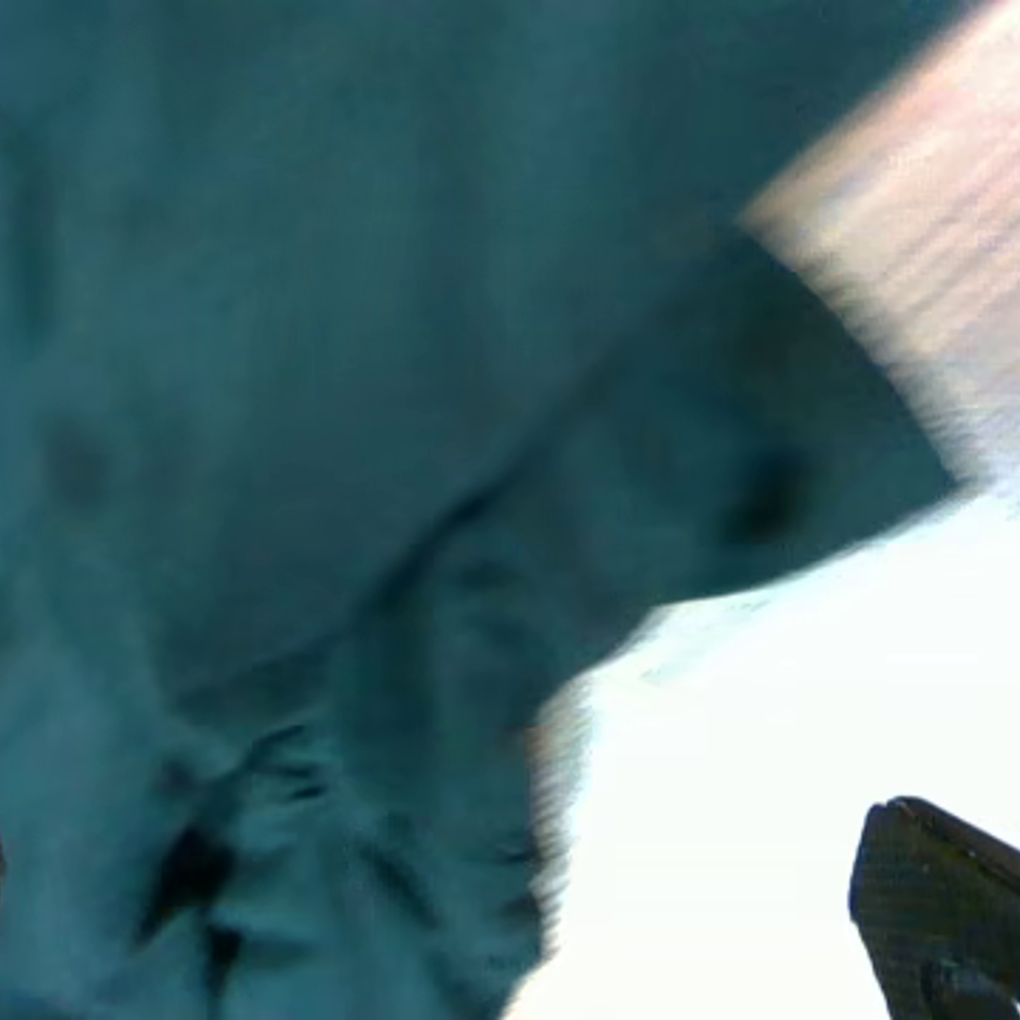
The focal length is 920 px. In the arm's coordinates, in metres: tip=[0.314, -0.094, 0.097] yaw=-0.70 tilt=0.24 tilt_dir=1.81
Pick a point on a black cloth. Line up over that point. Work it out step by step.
Black cloth: at (341, 386)
Going straight down, the gripper lands at: (524, 534)
Offset right in the picture ≈ -0.038 m
Offset up in the picture ≈ 0.030 m
Picture right, in the arm's axes = (cos(yaw), sin(yaw)) = (cos(-0.70), sin(-0.70)) = (0.765, -0.644)
Picture up, in the arm's axes = (-sin(yaw), cos(yaw)) = (0.644, 0.765)
Move = offset right × picture right + offset up × picture up = -0.038 × (0.765, -0.644) + 0.030 × (0.644, 0.765) = (-0.010, 0.047) m
Target = tip + move = (0.314, -0.094) + (-0.010, 0.047) = (0.304, -0.047) m
Length of the move = √((-0.010)² + 0.047²) = 0.048 m
Lined up to begin with (within 0.02 m)? 0.048 ≥ 0.02, so no
